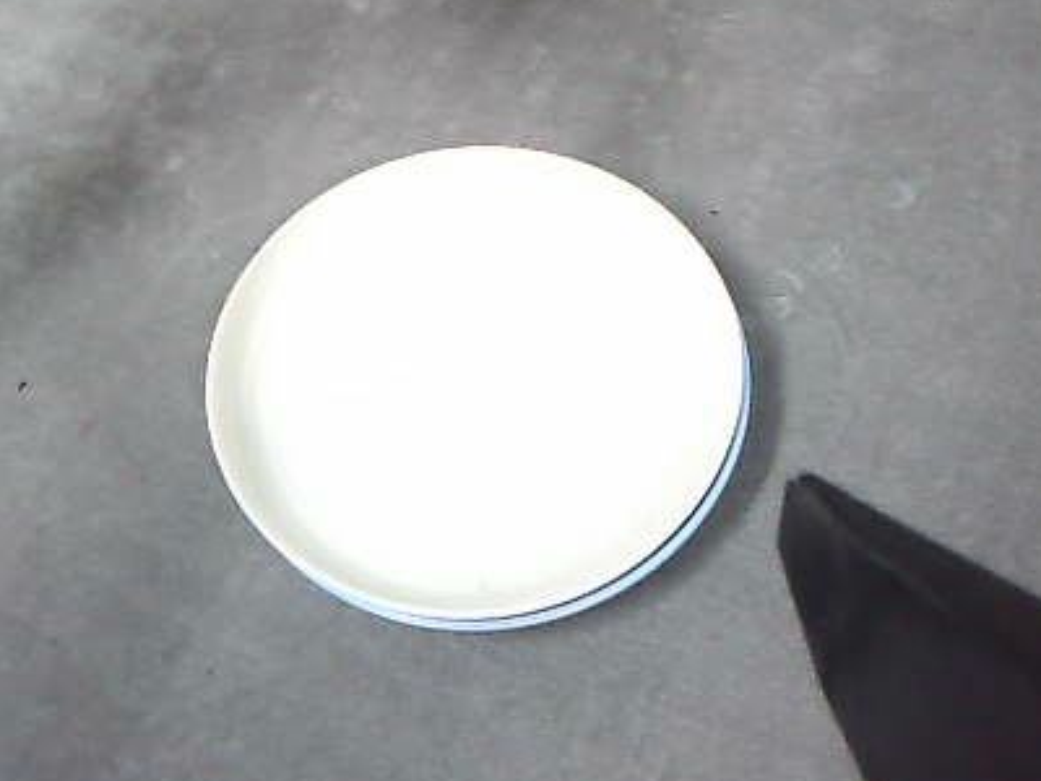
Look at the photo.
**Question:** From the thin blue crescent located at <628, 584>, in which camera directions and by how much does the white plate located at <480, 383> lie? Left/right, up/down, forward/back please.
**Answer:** Left: 4.0 cm, up: 5.6 cm and forward: 8.0 cm.

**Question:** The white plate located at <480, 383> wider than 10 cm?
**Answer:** Yep.

